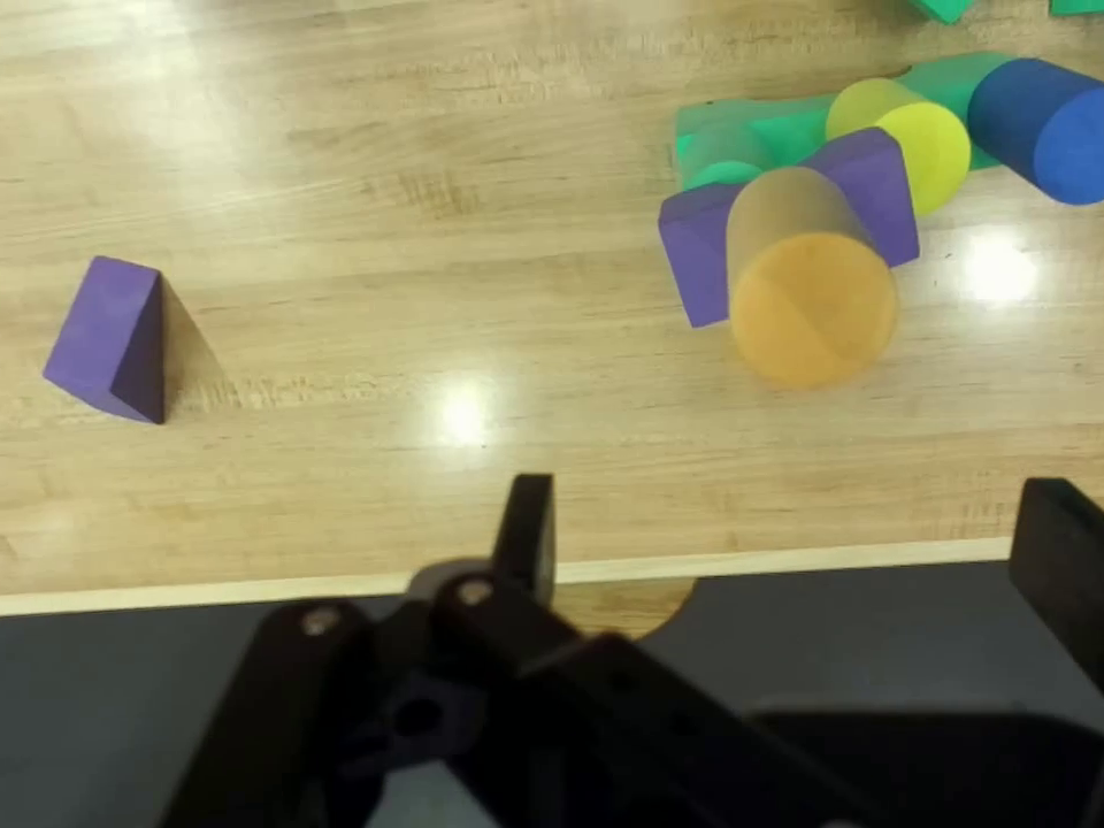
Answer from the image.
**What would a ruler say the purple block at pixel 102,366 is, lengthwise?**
About 8.4 centimeters

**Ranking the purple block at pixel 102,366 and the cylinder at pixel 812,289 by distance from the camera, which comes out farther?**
The purple block

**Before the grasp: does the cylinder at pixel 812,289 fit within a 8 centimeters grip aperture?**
Yep

